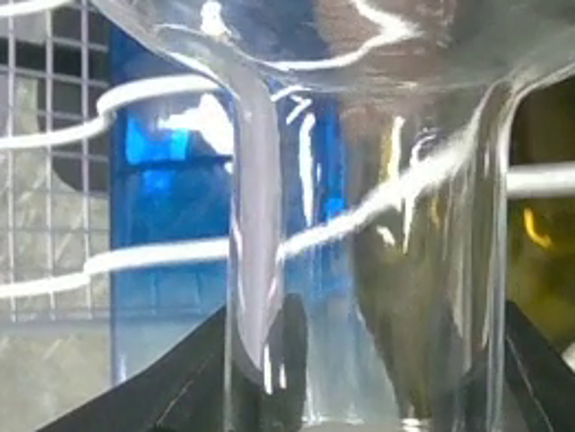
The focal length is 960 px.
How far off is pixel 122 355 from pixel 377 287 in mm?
195

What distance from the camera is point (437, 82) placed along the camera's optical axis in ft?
0.321

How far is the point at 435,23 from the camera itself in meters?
0.093

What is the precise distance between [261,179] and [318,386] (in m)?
0.023

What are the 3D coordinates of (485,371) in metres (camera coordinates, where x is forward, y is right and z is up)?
(0.103, 0.022, -0.017)

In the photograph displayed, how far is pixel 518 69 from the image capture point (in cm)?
9.8

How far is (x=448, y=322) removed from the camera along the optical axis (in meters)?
0.101

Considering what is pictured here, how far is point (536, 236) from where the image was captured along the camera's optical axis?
21.2 centimetres

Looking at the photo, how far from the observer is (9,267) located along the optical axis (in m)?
0.535

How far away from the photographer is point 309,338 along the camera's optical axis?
0.102 meters

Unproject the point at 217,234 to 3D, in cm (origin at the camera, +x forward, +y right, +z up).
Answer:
(21.5, -1.5, -0.4)

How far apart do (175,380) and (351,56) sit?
4.0cm

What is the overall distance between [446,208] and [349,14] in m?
0.023

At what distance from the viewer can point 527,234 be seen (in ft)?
0.693

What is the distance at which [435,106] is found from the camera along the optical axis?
0.099 m

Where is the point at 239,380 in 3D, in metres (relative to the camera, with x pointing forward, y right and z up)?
(0.107, -0.005, -0.018)
